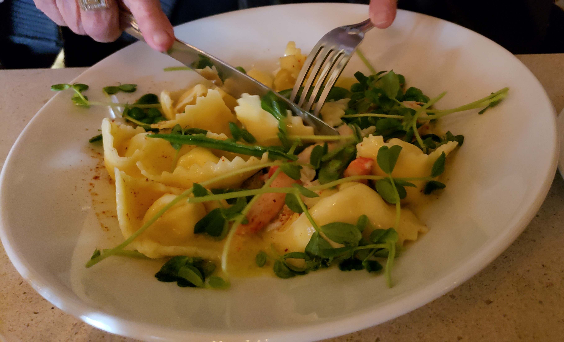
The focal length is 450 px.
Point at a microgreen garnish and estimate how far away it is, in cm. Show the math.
Pixel: (164, 210)
Opposite edges: (87, 264), (273, 162)
Apparent span = sqrt((273 - 87)^2 + (264 - 162)^2) = 212 px
Actual span ≈ 8.3 cm
Distance = focal length * actual span / apparent span = 450 * 8.3 / 212 = 17.6 cm
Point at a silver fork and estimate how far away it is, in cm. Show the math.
Pixel: (327, 63)
Opposite edges: (298, 105), (366, 19)
Apparent span = sqrt((366 - 298)^2 + (105 - 19)^2) = 110 px
Actual span ≈ 5.5 cm
Distance = focal length * actual span / apparent span = 450 * 5.5 / 110 = 22.5 cm
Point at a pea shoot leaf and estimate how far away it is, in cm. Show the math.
Pixel: (185, 271)
Opposite edges: (154, 275), (214, 269)
Apparent span = sqrt((214 - 154)^2 + (275 - 269)^2) = 60 px
Actual span ≈ 2.3 cm
Distance = focal length * actual span / apparent span = 450 * 2.3 / 60 = 17.2 cm
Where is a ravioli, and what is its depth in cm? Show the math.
Pixel: (347, 214)
Opposite edges: (265, 234), (410, 210)
Apparent span = sqrt((410 - 265)^2 + (234 - 210)^2) = 147 px
Actual span ≈ 5.8 cm
Distance = focal length * actual span / apparent span = 450 * 5.8 / 147 = 17.8 cm
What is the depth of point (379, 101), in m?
0.225
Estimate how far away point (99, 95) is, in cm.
24.8
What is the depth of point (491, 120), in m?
0.190
